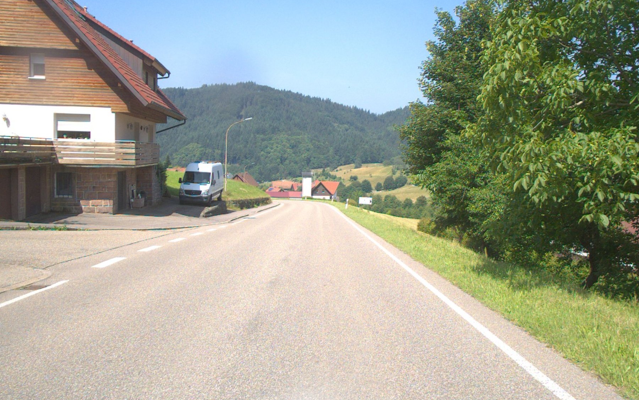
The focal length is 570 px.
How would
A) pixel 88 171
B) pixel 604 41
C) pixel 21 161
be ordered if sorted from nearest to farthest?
pixel 604 41
pixel 21 161
pixel 88 171

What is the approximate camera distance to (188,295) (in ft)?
28.1

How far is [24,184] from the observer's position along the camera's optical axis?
81.0 ft

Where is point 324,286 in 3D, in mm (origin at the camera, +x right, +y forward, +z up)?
(89, 9389, -1352)

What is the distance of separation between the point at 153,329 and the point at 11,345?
138cm

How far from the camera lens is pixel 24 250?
1257cm

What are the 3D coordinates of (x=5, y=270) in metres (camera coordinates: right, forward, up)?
(-5.62, 10.35, -1.21)

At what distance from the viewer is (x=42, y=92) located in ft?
88.0

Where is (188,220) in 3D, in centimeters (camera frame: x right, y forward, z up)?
(-655, 2872, -99)

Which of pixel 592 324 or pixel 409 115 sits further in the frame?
pixel 409 115

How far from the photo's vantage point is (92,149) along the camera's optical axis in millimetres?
26843

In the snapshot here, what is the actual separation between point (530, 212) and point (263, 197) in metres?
60.5

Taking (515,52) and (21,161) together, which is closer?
(515,52)

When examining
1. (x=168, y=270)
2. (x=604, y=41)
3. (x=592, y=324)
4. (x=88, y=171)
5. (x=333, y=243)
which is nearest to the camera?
(x=592, y=324)

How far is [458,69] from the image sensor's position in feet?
72.5

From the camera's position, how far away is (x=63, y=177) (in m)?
28.2

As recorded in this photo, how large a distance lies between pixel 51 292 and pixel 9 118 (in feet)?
72.0

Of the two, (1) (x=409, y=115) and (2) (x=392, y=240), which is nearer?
(2) (x=392, y=240)

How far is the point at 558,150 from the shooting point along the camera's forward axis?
7.59 metres

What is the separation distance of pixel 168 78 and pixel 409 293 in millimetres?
30751

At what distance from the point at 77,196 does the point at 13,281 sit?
19881 millimetres

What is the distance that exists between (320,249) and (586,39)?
8864 mm

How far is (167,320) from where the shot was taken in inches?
274
